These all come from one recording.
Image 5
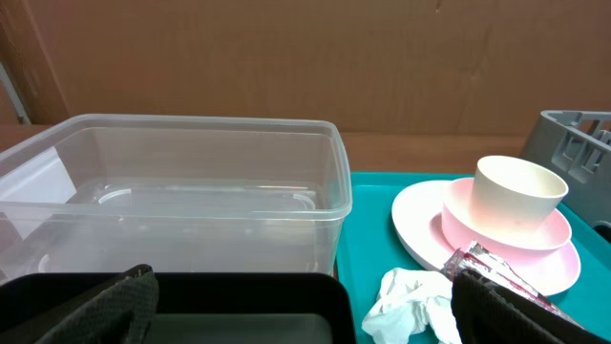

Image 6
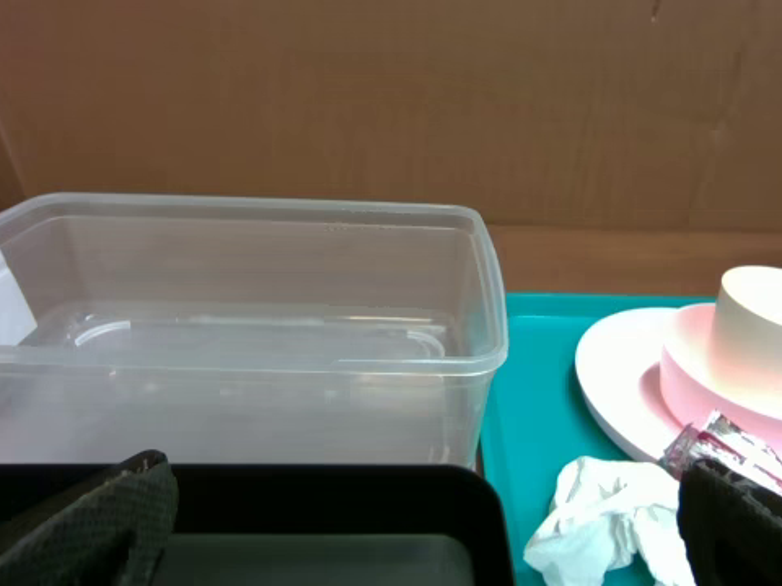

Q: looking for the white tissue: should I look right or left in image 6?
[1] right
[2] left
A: 1
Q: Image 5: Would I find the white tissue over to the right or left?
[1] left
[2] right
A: 2
